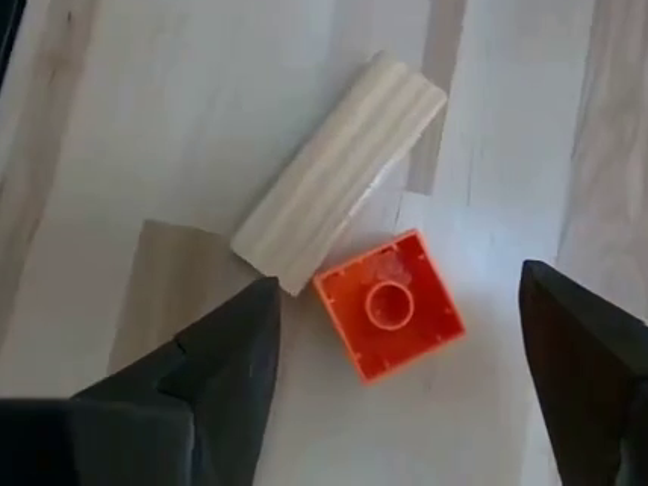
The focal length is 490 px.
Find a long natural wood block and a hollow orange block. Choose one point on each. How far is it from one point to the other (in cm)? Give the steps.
Long natural wood block: pixel (368, 132), depth ≈ 14.1 cm
Hollow orange block: pixel (385, 297), depth ≈ 13.1 cm
Difference in the image plane ≈ 4.6 cm
Depth difference = 14.1 - 13.1 = 1.0 cm
Distance = sqrt(difference in the image plane^2 + depth difference^2) = sqrt(4.6^2 + 1.0^2) = 4.7 cm
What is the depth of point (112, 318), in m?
0.147
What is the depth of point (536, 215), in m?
0.155
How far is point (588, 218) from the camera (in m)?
0.156
